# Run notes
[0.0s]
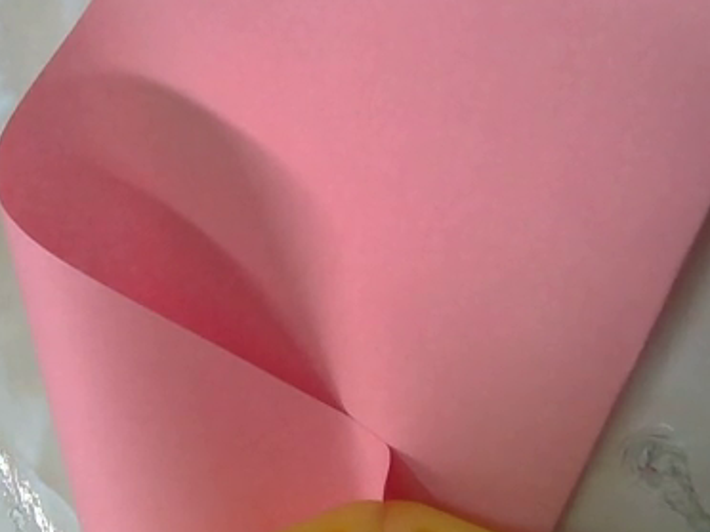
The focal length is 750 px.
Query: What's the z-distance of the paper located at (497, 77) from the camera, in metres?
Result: 0.083
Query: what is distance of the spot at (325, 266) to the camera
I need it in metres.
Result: 0.099
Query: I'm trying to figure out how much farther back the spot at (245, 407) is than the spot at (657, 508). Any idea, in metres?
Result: 0.031
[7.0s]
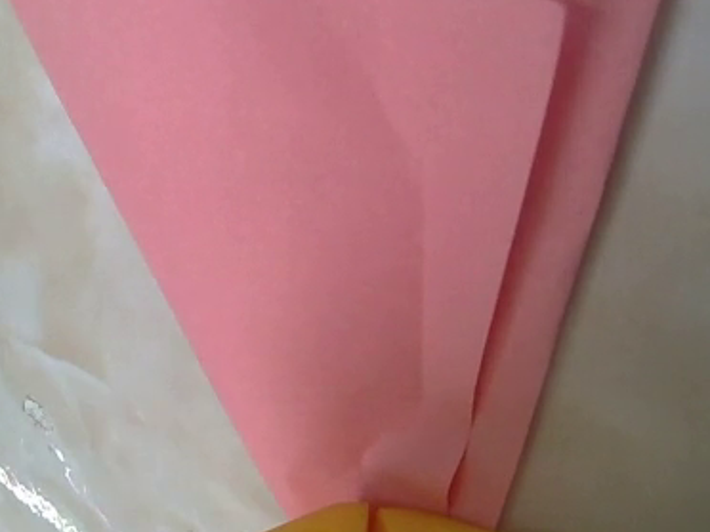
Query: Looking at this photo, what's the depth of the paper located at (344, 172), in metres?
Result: 0.077
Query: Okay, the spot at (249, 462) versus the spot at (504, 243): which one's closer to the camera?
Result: spot at (504, 243)
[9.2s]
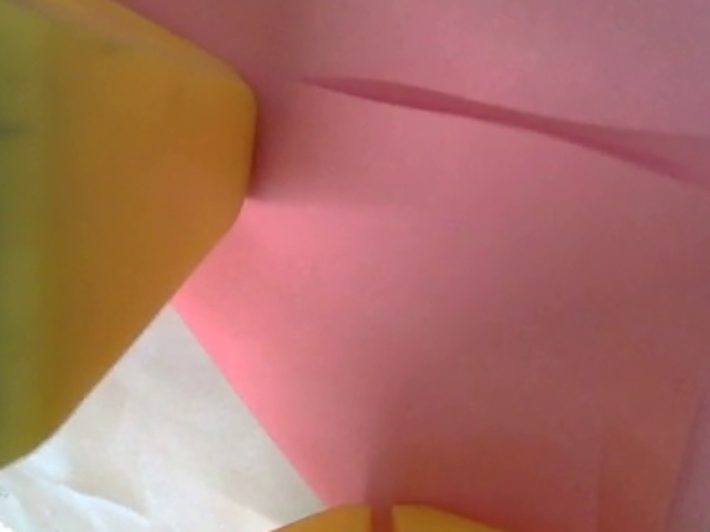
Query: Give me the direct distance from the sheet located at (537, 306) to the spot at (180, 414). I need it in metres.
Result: 0.052
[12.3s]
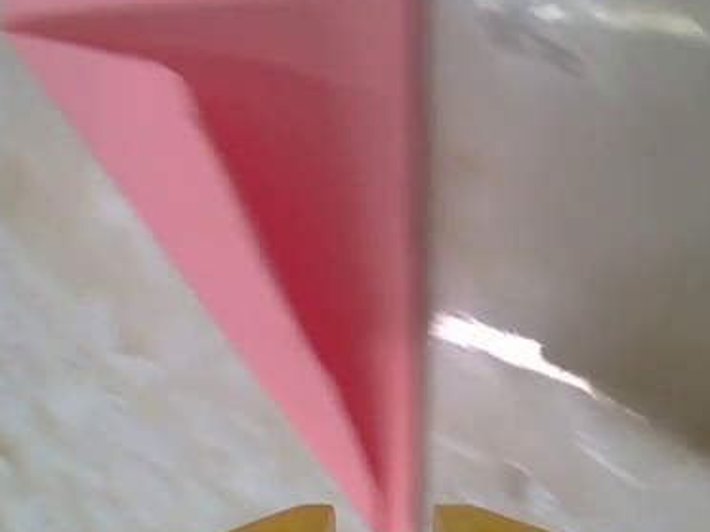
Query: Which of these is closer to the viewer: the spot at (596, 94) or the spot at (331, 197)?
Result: spot at (596, 94)
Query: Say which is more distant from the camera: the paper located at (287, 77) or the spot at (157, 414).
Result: spot at (157, 414)
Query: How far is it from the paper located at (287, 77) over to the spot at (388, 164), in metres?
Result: 0.024
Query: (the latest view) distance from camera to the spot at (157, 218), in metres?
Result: 0.154
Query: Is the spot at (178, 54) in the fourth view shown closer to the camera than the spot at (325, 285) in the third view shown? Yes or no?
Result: No.
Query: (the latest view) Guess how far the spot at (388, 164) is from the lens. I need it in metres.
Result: 0.120
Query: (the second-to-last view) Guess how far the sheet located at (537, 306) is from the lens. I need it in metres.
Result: 0.074
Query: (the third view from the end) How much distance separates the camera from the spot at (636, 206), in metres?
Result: 0.065
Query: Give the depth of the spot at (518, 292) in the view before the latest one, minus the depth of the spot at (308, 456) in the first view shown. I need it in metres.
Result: -0.028
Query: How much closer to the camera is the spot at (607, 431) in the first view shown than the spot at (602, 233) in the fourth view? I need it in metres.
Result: 0.026
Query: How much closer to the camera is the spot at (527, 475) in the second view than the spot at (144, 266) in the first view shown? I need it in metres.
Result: 0.041
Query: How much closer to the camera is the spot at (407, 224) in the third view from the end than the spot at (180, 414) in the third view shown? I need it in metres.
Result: 0.026
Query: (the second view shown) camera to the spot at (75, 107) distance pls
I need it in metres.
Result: 0.095
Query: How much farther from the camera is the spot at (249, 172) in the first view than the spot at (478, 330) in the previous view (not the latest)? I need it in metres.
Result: 0.028
